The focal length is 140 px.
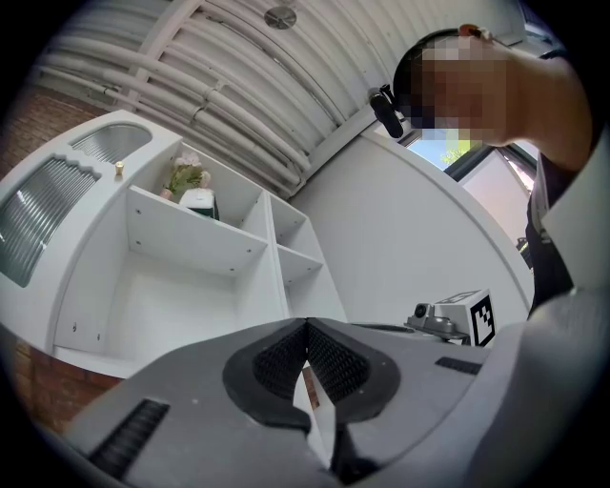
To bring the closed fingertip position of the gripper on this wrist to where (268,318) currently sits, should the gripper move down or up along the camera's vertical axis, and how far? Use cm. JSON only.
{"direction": "down", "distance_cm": 13.8}

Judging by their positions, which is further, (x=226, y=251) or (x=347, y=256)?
(x=347, y=256)

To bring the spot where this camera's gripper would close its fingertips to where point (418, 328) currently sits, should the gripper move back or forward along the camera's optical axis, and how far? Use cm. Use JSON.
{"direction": "forward", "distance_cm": 3.5}

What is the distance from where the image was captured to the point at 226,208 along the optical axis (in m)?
0.624

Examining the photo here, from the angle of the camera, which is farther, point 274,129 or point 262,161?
point 274,129

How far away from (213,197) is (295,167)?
4.254ft

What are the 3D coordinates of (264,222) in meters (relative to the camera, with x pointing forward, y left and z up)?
(0.504, 0.147, 0.076)

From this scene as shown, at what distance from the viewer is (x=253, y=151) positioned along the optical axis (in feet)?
3.175

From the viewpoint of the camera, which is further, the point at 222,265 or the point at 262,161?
the point at 262,161

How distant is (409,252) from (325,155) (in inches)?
46.77

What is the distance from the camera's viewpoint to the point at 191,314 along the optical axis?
1.125 ft

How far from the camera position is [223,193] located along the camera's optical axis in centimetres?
57.0

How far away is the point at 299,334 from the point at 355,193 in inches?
45.24

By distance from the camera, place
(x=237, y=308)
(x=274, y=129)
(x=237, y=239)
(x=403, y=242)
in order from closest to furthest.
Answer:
(x=237, y=239), (x=237, y=308), (x=403, y=242), (x=274, y=129)

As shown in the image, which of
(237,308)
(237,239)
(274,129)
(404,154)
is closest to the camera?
(237,239)

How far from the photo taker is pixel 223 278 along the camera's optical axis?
1.625 ft

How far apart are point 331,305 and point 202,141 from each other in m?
1.419

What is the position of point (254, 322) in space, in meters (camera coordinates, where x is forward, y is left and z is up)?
(0.367, 0.143, -0.225)

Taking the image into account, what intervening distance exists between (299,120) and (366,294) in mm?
1647

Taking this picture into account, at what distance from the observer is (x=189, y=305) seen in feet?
1.157

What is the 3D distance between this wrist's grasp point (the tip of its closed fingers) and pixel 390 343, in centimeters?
6.2

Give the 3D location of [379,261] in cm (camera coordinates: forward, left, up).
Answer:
(78.3, -43.4, -10.6)

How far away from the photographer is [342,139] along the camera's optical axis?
1237 mm

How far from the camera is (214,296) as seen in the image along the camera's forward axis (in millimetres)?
434

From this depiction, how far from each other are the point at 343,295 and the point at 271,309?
62.9cm

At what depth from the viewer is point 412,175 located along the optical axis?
792 millimetres

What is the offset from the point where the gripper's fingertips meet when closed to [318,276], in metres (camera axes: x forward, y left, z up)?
(0.519, -0.052, -0.095)
